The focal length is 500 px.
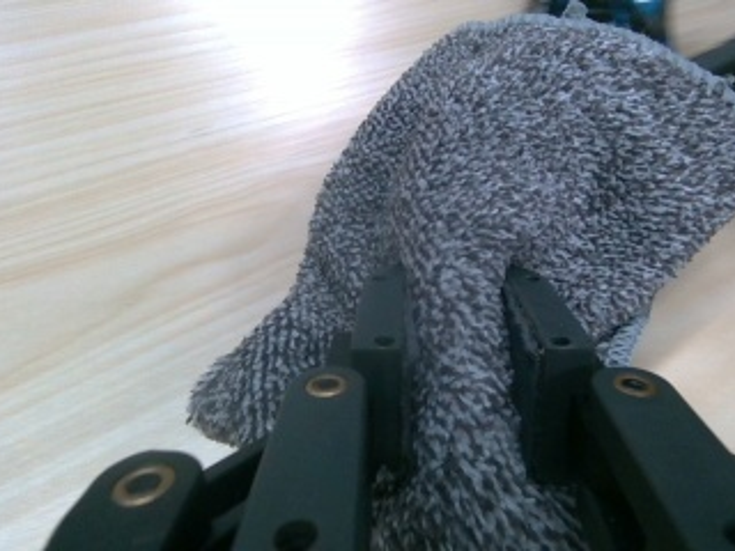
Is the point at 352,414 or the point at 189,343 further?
the point at 189,343

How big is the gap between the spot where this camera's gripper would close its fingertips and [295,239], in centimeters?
7.7

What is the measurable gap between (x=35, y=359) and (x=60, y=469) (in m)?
0.03

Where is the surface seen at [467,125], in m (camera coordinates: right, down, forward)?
(0.022, -0.033, 0.108)

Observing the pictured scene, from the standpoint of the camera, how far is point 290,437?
6.1 centimetres

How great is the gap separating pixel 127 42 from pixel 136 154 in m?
0.07

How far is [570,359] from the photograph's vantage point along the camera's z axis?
0.229 ft

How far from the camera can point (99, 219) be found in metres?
0.17

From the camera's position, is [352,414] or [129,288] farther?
[129,288]

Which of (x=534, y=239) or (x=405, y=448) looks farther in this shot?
(x=534, y=239)

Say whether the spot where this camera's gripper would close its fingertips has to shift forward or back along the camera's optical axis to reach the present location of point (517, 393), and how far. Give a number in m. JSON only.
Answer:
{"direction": "back", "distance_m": 0.035}

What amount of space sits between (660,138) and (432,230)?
0.190 ft

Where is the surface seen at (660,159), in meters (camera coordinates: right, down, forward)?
(0.065, -0.026, 0.106)

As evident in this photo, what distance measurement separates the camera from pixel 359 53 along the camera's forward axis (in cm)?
23.0

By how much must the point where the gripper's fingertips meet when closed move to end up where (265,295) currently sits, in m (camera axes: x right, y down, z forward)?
(-0.050, -0.001, 0.049)

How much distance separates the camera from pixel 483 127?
0.11 metres

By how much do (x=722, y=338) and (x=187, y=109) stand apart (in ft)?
0.71

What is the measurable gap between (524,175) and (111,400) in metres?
0.12

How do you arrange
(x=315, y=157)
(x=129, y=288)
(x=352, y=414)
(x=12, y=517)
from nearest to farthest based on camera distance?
(x=352, y=414) < (x=12, y=517) < (x=129, y=288) < (x=315, y=157)

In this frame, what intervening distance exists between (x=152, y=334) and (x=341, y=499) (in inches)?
4.65

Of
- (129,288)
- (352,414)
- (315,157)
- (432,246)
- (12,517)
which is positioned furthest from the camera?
(315,157)

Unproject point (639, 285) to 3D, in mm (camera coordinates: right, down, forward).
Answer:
(61, 2, 107)

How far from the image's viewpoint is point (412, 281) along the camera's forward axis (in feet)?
0.30

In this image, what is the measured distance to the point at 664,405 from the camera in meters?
0.06

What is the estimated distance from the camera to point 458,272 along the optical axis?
91 mm

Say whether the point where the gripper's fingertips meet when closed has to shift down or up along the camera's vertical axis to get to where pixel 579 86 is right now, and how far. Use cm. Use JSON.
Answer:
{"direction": "up", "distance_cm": 5.1}

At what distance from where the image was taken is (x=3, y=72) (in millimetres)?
208
